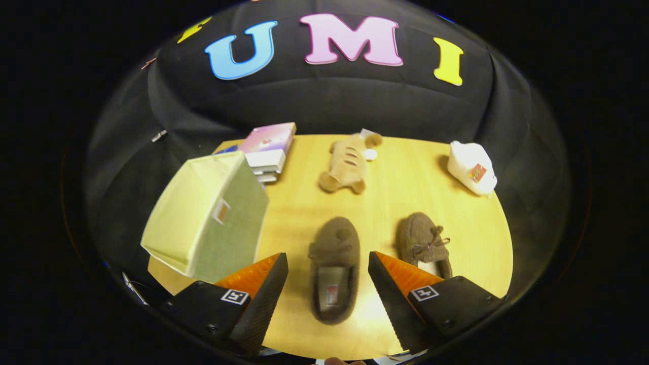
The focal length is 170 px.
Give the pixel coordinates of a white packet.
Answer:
(472,167)

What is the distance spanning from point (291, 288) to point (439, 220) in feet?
1.232

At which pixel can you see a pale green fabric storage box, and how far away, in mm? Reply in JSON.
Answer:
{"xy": [207, 218], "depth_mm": 193}

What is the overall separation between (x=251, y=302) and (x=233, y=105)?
31.95 inches

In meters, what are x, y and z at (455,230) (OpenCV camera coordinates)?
(0.310, 0.116, 0.311)

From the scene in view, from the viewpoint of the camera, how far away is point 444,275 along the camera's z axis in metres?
0.213

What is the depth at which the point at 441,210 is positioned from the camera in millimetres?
355

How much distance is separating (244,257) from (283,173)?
0.998ft

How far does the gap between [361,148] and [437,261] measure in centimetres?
38.5

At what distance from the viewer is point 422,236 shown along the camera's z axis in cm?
26.6

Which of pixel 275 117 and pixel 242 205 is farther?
pixel 275 117

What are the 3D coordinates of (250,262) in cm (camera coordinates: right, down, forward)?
(-16.8, 18.0, 29.7)

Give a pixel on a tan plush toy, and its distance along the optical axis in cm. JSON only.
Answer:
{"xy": [350, 162], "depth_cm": 40.7}

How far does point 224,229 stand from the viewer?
0.231m

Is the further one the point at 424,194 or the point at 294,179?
the point at 294,179

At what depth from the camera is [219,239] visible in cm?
21.2

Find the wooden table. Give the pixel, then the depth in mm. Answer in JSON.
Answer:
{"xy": [406, 172], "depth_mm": 456}

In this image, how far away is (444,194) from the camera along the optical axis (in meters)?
0.386

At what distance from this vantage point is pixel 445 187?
403 mm

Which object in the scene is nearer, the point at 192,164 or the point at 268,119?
the point at 192,164

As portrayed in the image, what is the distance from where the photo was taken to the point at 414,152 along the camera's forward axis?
1.709ft
